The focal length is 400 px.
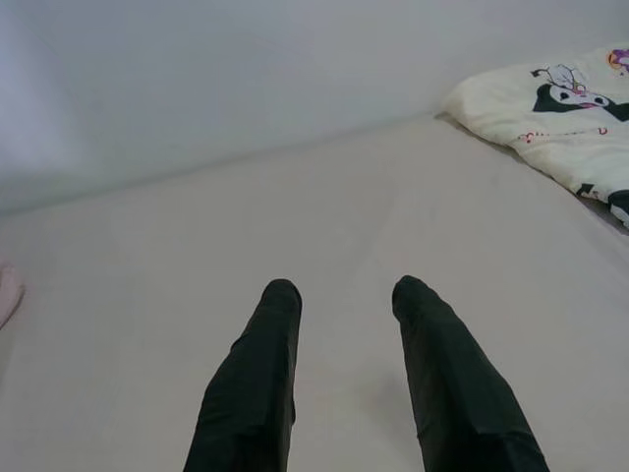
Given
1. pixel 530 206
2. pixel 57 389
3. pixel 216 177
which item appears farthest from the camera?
pixel 216 177

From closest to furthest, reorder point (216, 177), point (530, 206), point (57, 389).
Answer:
point (57, 389) → point (530, 206) → point (216, 177)

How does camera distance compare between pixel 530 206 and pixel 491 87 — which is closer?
pixel 530 206

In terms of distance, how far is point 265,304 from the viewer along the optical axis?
97 millimetres

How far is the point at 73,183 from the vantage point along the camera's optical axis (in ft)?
2.73

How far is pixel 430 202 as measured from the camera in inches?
28.06

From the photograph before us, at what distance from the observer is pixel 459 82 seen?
946mm

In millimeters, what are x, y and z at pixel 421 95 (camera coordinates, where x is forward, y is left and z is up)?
(939, -246, 328)

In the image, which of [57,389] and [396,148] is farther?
[396,148]

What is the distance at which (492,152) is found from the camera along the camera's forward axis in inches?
31.87

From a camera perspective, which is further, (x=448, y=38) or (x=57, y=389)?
(x=448, y=38)

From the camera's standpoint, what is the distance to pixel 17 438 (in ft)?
1.53

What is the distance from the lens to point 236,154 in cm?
89.0

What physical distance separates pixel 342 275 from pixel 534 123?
52.2 centimetres

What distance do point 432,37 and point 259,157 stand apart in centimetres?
45.7

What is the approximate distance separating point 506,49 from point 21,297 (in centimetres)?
109.7

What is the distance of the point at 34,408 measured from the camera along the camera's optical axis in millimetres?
489

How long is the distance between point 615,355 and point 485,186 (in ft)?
1.16

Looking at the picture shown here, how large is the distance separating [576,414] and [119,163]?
2.854 feet

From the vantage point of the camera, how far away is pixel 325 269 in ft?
2.00

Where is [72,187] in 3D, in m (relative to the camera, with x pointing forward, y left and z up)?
(0.835, 0.511, 0.101)

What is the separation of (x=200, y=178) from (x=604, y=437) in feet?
2.51

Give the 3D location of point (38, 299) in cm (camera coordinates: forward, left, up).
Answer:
(61.9, 43.2, -9.9)
